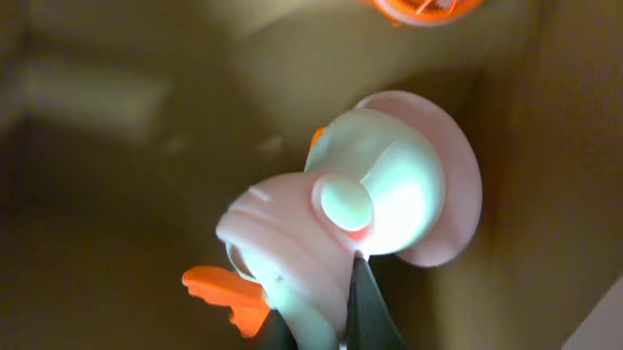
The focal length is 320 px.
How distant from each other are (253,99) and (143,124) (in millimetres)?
50

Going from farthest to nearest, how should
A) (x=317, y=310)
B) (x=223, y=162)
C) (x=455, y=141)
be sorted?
(x=223, y=162)
(x=455, y=141)
(x=317, y=310)

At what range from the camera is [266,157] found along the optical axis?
14.9 cm

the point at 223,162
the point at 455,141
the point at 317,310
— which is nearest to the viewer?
the point at 317,310

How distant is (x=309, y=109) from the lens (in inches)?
5.63

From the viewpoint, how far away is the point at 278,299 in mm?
76

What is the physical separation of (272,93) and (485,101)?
9.7 centimetres

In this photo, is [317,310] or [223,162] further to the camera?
[223,162]

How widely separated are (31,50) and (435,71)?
16.8 cm

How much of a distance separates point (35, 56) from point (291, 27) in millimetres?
103

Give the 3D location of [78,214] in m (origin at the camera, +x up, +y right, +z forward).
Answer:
(-0.020, -0.111, 0.151)

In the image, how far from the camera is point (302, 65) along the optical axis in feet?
0.45

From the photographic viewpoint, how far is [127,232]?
0.16m

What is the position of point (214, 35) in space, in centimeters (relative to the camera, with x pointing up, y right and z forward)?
(5.7, -3.8, 12.8)

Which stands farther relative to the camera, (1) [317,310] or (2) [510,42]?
(2) [510,42]

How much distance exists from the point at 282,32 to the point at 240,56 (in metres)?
0.02

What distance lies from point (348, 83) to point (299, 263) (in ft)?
0.30

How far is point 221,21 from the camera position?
0.13 metres

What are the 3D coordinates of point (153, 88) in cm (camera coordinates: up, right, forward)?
(3.6, -6.6, 13.4)

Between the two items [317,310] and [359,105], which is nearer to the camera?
[317,310]

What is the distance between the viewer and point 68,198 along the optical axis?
0.487 ft

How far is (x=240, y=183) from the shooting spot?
15.3 centimetres

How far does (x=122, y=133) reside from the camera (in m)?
0.14
